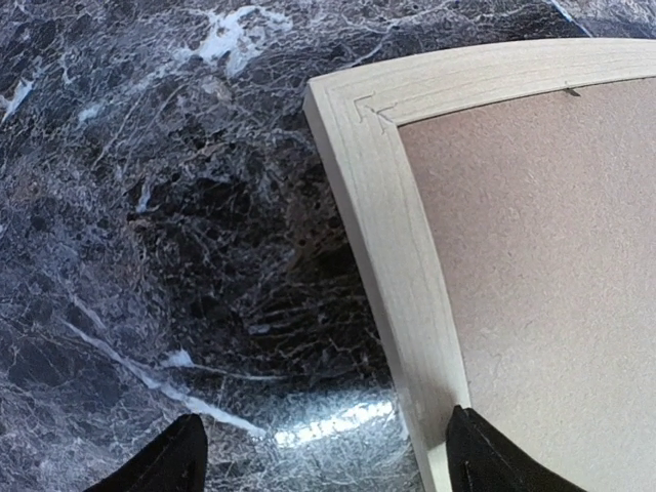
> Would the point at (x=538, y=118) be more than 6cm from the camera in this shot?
yes
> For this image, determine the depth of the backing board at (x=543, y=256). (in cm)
about 10.0cm
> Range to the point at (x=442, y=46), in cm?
about 11.1cm
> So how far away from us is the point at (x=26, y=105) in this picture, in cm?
about 9.7cm
